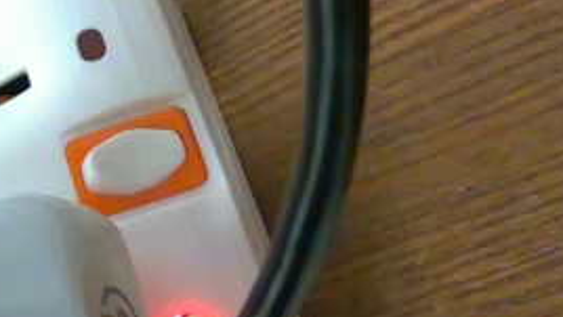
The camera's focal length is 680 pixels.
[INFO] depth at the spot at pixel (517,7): 12.9 cm.
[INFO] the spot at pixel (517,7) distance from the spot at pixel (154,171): 7.2 cm.
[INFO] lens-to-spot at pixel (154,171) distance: 12.0 cm.
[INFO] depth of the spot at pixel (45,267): 8.3 cm.
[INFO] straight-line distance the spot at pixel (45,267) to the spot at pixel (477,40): 8.6 cm.
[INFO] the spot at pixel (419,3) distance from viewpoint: 13.3 cm.
